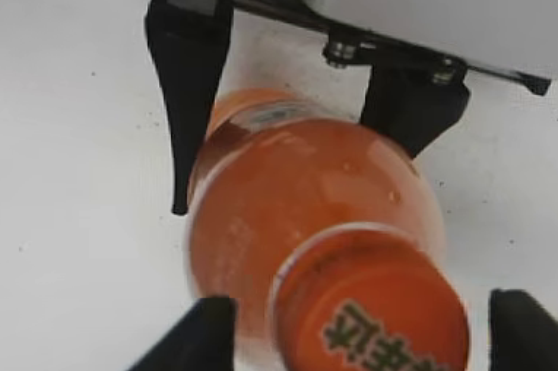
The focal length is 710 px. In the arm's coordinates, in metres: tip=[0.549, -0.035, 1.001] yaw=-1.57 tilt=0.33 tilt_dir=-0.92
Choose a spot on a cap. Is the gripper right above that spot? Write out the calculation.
Cap: pixel (373, 346)
Spot straight below the gripper: (366, 351)
Error right in the image: about -0.002 m
Error up in the image: about 0.007 m
Image right, in the arm's axes = (cos(yaw), sin(yaw)) = (cos(-1.57), sin(-1.57)) = (0.001, -1.000)
Image up, in the arm's axes = (-sin(yaw), cos(yaw)) = (1.000, 0.001)
Move = error right * image right + error up * image up = -0.002 * (0.001, -1.000) + 0.007 * (1.000, 0.001) = (0.007, 0.002) m
Goal = tip + move = (0.549, -0.035) + (0.007, 0.002) = (0.556, -0.033) m
Distance to move = sqrt(0.007^2 + 0.002^2) = 0.007 m
Lined up (within 0.02 m)? 0.007 < 0.02, so yes
